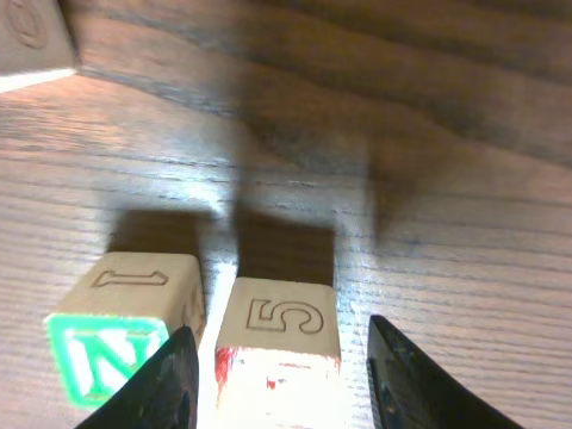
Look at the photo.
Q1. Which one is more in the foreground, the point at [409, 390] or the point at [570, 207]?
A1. point at [409, 390]

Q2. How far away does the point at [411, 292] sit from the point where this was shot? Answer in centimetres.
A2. 11.7

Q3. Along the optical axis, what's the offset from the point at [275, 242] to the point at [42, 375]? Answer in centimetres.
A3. 2.5

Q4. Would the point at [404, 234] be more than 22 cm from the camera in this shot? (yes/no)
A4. no

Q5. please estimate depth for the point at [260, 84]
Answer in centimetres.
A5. 9.5

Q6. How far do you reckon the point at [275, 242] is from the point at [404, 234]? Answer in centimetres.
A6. 3.6

